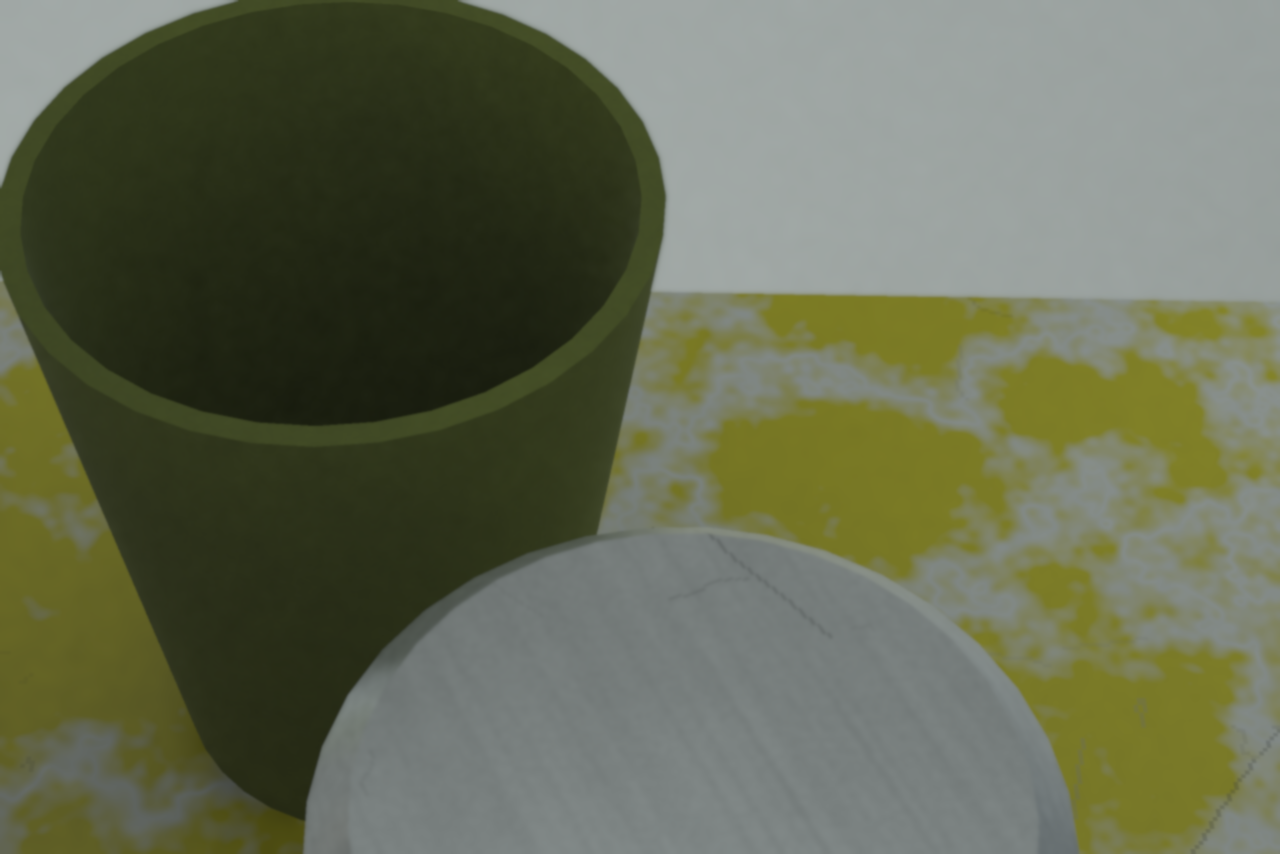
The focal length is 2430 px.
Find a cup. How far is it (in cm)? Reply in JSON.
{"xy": [323, 297], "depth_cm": 34.6}
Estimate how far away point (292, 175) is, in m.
0.33
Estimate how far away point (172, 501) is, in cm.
28.1
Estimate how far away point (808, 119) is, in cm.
137.6
